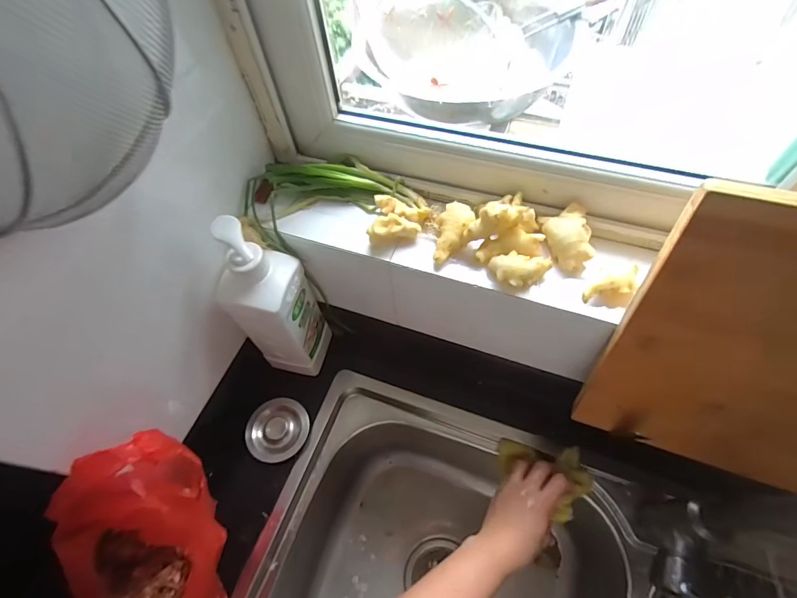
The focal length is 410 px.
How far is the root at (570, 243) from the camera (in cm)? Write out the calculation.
Endpoints: (557, 215), (579, 274)
True span ≈ 6.3 cm
Span in the image = √((579 − 557)² + (274 − 215)²) = 63 px
Distance from the camera = focal length × true span / span in the image = 410 × 6.3 / 63 = 41.0 cm
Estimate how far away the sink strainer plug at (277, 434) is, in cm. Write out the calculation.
Endpoints: (278, 397), (278, 463)
True span ≈ 9.0 cm
Span in the image = 463 − 397 = 66 px
Distance from the camera = focal length × true span / span in the image = 410 × 9.0 / 66 = 55.9 cm
